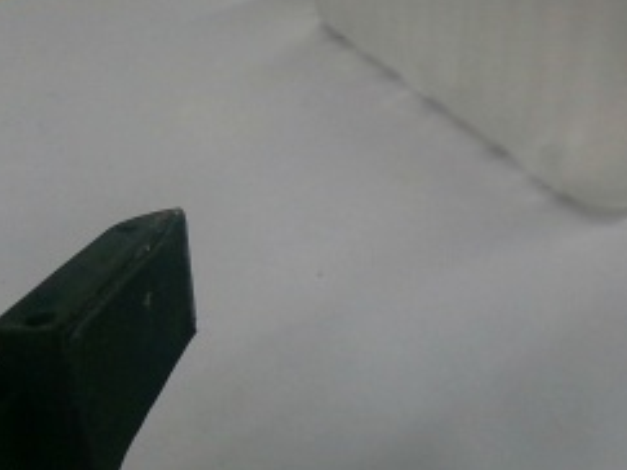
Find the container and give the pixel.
(597, 40)
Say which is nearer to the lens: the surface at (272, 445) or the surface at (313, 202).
the surface at (272, 445)
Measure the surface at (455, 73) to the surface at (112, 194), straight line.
153 mm
